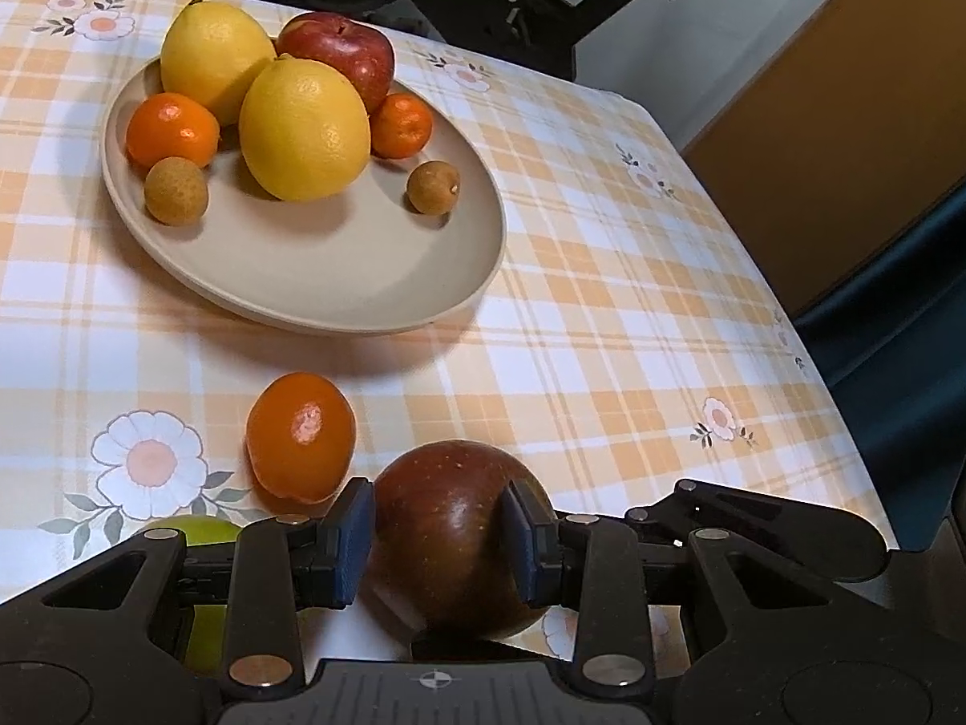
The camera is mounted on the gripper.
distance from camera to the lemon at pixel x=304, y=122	23 cm
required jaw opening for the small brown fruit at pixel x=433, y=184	3 cm
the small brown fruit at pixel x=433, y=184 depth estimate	29 cm
